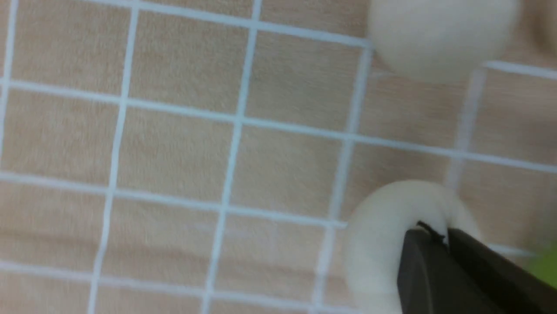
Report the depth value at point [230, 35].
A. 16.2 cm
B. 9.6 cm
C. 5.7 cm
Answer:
A. 16.2 cm
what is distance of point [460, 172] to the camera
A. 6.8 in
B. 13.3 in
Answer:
A. 6.8 in
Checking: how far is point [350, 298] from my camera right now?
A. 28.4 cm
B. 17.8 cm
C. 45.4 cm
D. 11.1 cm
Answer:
B. 17.8 cm
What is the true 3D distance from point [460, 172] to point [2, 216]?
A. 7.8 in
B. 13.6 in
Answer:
A. 7.8 in
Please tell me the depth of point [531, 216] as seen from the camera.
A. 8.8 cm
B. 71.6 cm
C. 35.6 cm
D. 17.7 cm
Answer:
D. 17.7 cm
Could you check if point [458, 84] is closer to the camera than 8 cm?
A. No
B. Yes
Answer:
A. No
